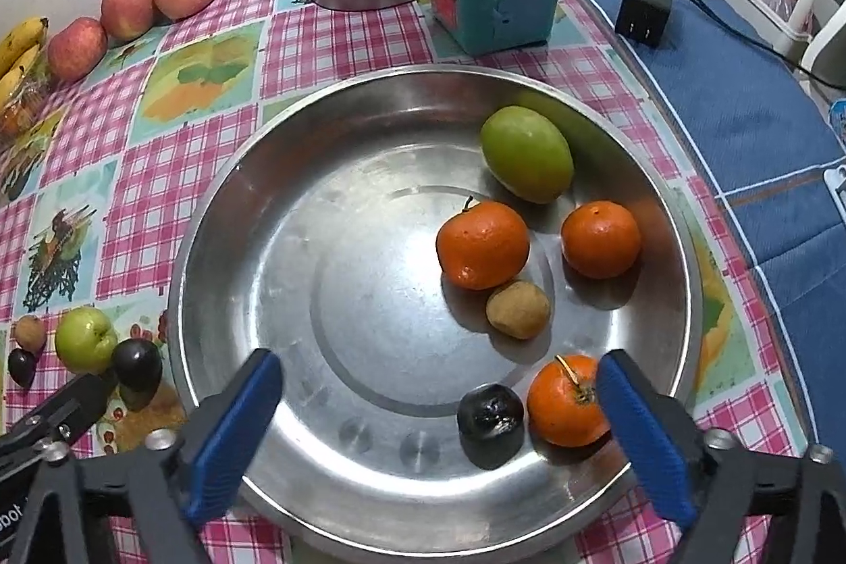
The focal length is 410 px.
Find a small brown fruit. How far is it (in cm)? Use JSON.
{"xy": [518, 309], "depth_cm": 16.0}
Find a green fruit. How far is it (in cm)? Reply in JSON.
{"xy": [526, 154], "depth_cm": 18.0}
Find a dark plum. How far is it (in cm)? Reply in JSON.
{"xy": [491, 421], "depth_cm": 14.3}
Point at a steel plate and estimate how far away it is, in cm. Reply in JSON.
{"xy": [277, 208], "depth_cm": 20.5}
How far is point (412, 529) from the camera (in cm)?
12.5
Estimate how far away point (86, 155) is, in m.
0.249
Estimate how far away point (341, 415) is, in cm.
16.4
